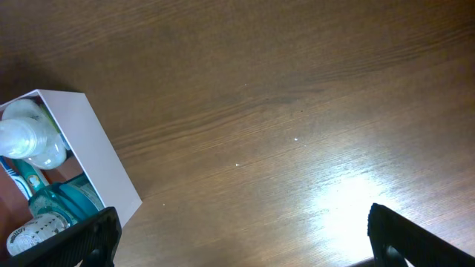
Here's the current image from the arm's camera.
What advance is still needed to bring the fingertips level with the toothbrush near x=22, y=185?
Approx. 20.8 centimeters
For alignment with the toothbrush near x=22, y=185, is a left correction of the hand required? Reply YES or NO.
YES
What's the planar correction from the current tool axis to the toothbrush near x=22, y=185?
30.8 centimeters left / 14.0 centimeters down
